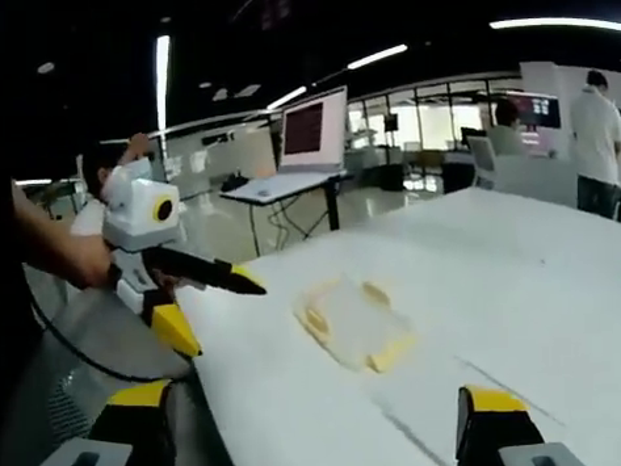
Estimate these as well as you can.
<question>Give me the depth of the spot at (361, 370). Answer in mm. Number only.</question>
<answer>274</answer>
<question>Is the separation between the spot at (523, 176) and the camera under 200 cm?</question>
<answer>yes</answer>
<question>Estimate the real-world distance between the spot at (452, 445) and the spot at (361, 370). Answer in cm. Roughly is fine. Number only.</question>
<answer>13</answer>
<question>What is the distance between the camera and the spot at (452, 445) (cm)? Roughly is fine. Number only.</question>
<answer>16</answer>
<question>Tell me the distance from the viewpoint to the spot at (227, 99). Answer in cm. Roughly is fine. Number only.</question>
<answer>540</answer>
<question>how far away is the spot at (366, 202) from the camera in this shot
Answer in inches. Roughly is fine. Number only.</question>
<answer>173</answer>
